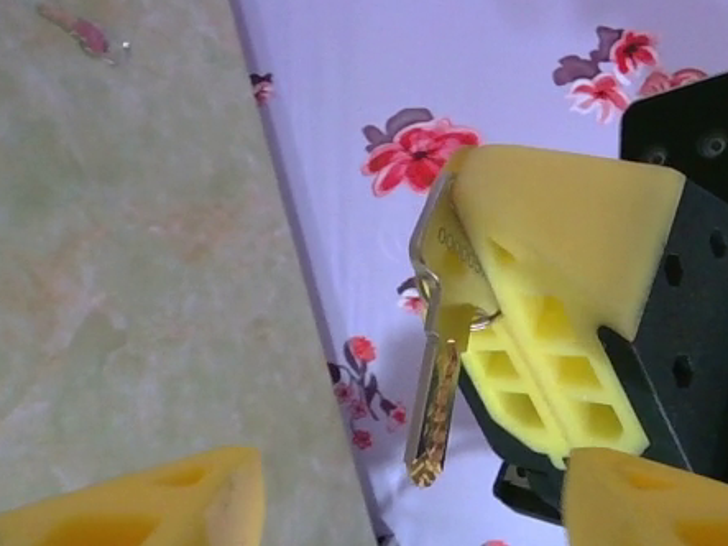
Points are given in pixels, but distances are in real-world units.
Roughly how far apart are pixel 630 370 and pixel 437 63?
0.563 m

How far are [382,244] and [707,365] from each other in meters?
0.547

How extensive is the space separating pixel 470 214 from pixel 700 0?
574 mm

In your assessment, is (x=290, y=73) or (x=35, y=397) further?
(x=290, y=73)

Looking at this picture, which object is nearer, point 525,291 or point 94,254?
point 525,291

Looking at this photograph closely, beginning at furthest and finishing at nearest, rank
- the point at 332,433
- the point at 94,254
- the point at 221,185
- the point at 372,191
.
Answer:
the point at 372,191, the point at 332,433, the point at 221,185, the point at 94,254

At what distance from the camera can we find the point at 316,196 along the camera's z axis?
67.1 cm

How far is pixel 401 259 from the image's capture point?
0.653 metres

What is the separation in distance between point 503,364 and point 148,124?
386 mm

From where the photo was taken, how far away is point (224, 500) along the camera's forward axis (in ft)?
0.270

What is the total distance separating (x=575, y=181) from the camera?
110 millimetres

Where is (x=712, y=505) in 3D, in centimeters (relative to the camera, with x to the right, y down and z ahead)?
(3.8, 2.5, 6.9)

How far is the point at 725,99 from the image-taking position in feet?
0.562

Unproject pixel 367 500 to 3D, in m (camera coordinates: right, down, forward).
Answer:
(0.004, 0.233, 0.676)

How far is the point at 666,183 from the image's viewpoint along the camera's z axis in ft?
0.361

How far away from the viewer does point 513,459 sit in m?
0.148

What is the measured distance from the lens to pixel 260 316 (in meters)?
0.537

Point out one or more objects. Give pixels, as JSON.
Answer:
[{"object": "brass key", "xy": [439, 393]}]
